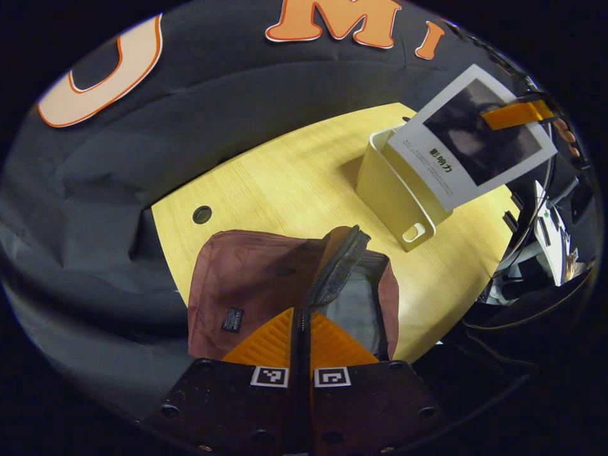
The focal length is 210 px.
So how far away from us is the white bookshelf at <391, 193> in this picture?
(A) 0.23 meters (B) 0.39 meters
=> (B)
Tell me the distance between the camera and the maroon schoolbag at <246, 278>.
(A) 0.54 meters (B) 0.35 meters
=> (B)
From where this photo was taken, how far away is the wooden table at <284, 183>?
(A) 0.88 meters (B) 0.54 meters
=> (B)
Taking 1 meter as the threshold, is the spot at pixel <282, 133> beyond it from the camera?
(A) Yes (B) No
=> (B)
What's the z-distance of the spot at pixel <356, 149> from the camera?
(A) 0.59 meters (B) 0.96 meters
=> (A)
